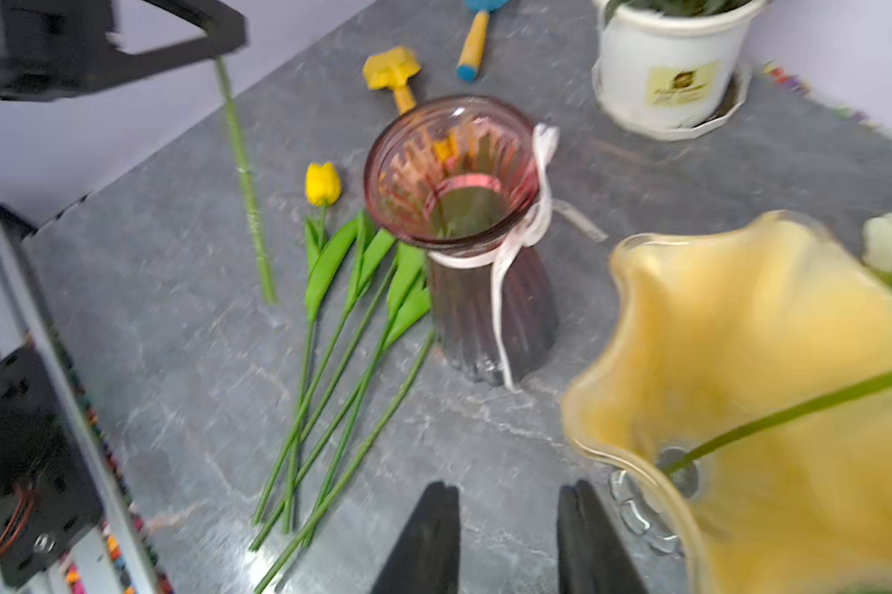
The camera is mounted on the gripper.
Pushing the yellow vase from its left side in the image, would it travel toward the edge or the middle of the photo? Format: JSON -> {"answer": "the edge"}
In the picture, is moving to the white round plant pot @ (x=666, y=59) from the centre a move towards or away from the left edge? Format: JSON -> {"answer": "away from"}
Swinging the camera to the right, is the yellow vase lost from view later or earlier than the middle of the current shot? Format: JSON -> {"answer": "later"}
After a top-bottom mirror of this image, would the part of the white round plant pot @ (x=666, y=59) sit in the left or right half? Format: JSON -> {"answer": "right"}
